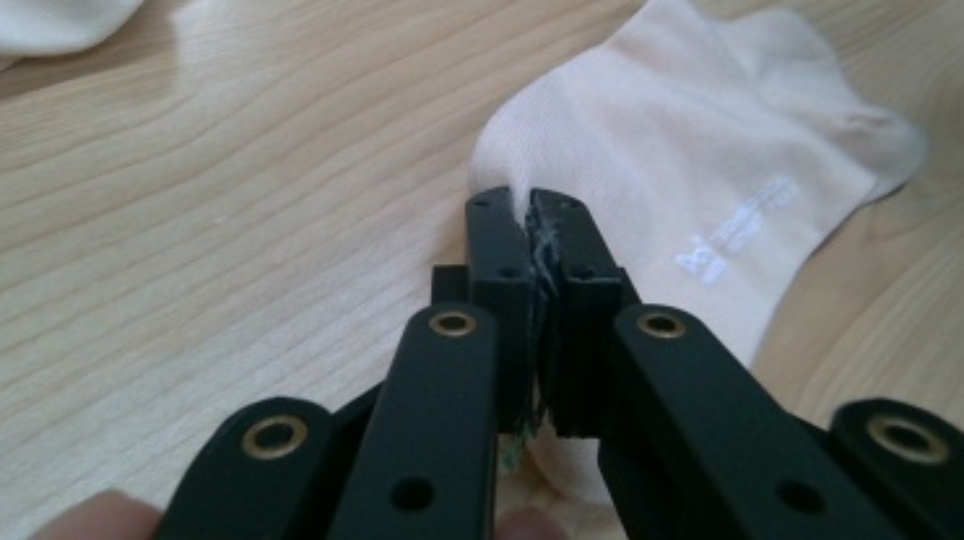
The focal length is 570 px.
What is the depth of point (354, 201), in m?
0.130
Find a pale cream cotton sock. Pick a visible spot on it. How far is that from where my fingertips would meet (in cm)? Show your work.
Where the fingertips would meet: at (513, 266), depth ≈ 11.4 cm
Pale cream cotton sock: at (700, 128), depth ≈ 15.8 cm
Forward = object depth - fingertip depth = 15.8 - 11.4 = 4.4 cm
Right of the fingertips ≈ 5.6 cm
Down from the fingertips ≈ -3.6 cm
Total distance = √(forward² + right² + down²) = √(4.4² + 5.6² + (-3.6)²) = 8.0 cm
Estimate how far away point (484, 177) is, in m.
0.123
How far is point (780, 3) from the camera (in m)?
0.219
